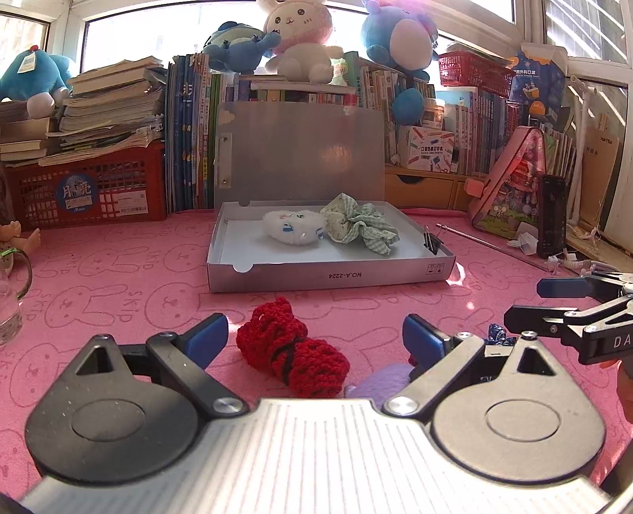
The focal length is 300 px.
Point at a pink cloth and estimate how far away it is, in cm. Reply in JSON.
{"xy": [133, 280], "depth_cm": 30.4}
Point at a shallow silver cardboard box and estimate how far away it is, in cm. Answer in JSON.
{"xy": [229, 268], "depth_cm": 29.1}
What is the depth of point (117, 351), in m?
0.076
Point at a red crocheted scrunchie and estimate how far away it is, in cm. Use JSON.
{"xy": [273, 341], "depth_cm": 19.6}
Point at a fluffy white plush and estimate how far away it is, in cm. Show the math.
Position in the image: (302, 227)
Opposite edges: (264, 228), (324, 227)
Size in pixels = √((324 - 264)² + (228 - 227)²) = 60 px
True size ≈ 8.6 cm
Depth = focal length × true size / size in pixels = 300 × 8.6 / 60 = 43.0 cm
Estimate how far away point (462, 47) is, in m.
0.550
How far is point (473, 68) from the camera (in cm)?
56.5
